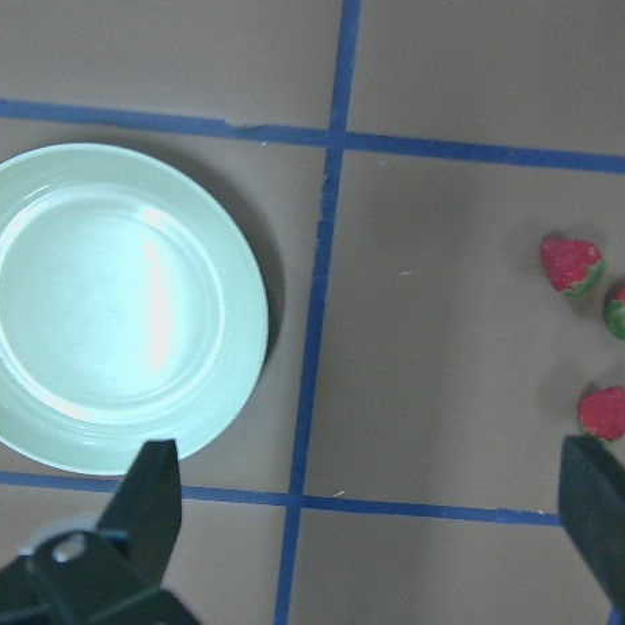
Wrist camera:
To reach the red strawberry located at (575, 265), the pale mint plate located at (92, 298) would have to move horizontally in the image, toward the right.
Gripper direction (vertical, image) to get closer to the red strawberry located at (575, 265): up.
